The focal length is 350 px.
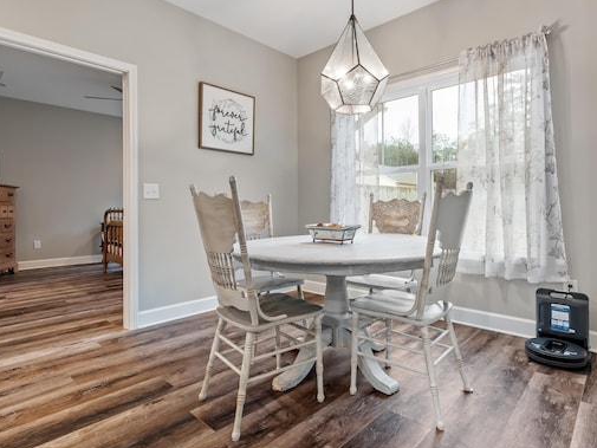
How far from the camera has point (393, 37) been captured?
10.4 ft

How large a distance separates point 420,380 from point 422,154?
1.93 meters

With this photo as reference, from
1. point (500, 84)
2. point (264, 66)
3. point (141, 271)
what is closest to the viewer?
point (500, 84)

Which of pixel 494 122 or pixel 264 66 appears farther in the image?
pixel 264 66

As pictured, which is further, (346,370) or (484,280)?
(484,280)

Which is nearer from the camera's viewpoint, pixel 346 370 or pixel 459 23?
pixel 346 370

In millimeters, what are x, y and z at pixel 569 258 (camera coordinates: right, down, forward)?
(1803, 227, 2266)

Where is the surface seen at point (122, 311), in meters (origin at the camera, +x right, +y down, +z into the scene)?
(-1.59, 0.79, 3.35)

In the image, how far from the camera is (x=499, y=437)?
1.40 m

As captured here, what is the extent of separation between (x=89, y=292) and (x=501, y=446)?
4.12 m

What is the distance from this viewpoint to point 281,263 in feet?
4.94

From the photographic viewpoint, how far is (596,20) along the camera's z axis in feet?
6.88

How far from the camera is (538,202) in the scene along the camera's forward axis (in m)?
2.29

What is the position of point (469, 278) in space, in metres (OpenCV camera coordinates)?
(1.37, 0.43, 2.77)

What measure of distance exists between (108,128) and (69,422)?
5906 mm

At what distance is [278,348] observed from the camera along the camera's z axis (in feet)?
6.91

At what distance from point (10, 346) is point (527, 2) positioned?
4.28 m

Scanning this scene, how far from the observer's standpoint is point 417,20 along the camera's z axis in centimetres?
298

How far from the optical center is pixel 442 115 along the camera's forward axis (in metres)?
2.96

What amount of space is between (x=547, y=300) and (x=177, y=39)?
135 inches

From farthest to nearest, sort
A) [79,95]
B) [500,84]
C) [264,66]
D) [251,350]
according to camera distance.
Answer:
[79,95]
[264,66]
[500,84]
[251,350]

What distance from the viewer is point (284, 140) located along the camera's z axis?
12.9 ft

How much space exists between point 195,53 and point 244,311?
2.51 metres
